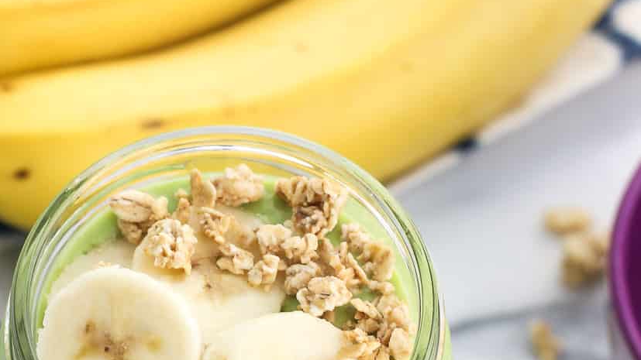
Say whether the spot at (471, 96) sits closer to the lens than the glass jar rim near (139, 169) does. (Y/N) Answer: N
What's the z-distance of the spot at (40, 248) from the camera? Answer in centimetres. Roughly is fine. Reply in plain English. Answer: The spot at (40, 248) sits 44cm from the camera.
At what distance from the camera does the spot at (86, 218) appear? Answer in centimetres. Roughly is fine. Reply in plain English. Answer: From where the picture was taken, the spot at (86, 218) is about 45cm away.
